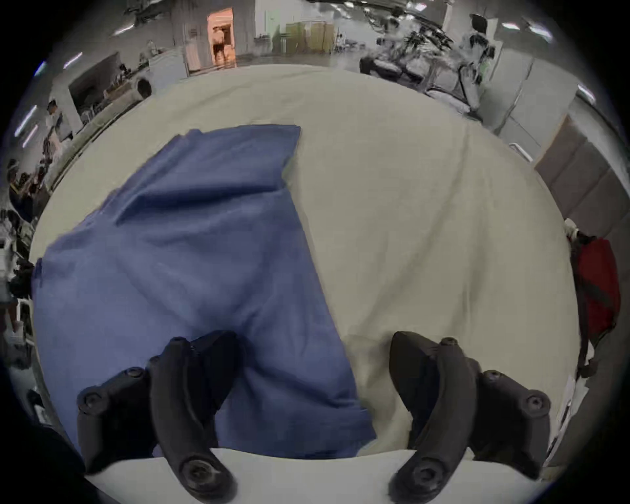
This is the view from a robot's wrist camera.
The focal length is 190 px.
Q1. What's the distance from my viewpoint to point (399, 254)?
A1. 11.7 centimeters

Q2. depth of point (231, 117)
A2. 20.2 centimeters

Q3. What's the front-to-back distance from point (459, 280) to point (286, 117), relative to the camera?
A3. 8.7 centimeters

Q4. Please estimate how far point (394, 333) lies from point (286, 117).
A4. 25.5 centimeters

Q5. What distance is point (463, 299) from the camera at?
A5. 10.4 centimeters

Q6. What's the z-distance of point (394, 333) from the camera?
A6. 9.5 centimeters

